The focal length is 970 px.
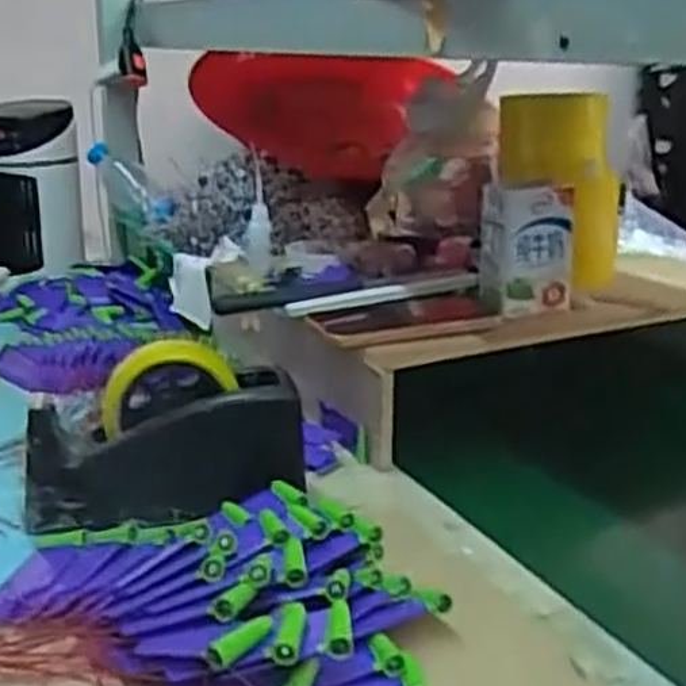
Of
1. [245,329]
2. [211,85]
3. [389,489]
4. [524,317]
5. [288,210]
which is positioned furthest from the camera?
[211,85]

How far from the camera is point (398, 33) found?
66.0cm

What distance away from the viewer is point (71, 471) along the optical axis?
24.92 inches

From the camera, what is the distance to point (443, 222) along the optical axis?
1.02 metres

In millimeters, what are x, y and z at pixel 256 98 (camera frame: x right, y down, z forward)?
(-114, -324, 1262)

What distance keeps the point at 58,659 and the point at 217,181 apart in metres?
0.64

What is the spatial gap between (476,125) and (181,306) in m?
0.36

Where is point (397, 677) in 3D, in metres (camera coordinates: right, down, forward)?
(0.026, 0.165, 0.493)

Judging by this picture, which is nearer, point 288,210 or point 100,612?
point 100,612

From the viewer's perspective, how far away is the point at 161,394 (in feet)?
2.15

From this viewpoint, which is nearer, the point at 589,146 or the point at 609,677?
the point at 609,677

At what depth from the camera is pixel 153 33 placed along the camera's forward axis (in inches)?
41.49

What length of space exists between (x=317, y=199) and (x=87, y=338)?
33.1 centimetres

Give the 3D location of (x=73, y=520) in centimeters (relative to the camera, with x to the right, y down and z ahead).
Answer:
(-17.6, 11.6, 63.3)

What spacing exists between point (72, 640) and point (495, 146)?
2.225 feet

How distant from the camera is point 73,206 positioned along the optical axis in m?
1.19

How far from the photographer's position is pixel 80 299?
107.4 centimetres

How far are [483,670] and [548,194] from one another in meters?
0.41

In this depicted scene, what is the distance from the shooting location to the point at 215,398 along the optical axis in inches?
25.42

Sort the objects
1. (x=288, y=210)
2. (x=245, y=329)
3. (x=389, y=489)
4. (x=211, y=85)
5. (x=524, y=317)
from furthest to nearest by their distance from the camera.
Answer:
1. (x=211, y=85)
2. (x=288, y=210)
3. (x=245, y=329)
4. (x=524, y=317)
5. (x=389, y=489)

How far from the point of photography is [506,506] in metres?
0.77

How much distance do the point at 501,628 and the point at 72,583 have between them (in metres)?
0.24

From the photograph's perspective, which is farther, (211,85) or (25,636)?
(211,85)
